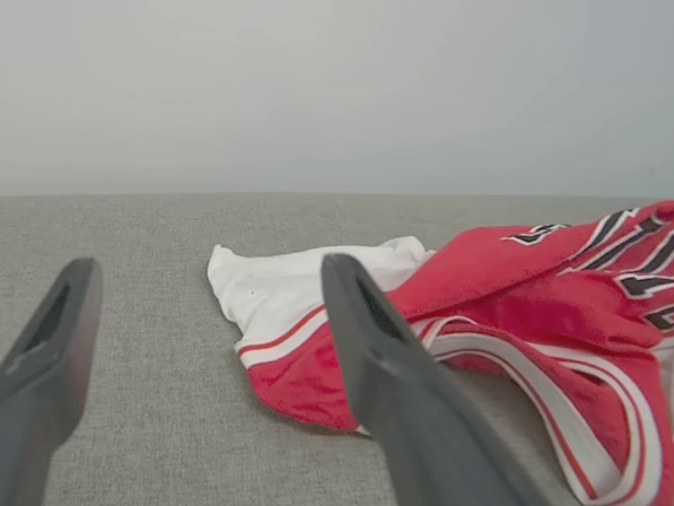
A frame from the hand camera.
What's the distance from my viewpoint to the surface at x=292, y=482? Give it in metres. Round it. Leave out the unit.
0.26
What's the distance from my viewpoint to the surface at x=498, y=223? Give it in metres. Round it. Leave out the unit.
0.48
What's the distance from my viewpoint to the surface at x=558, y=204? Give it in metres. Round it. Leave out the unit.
0.53
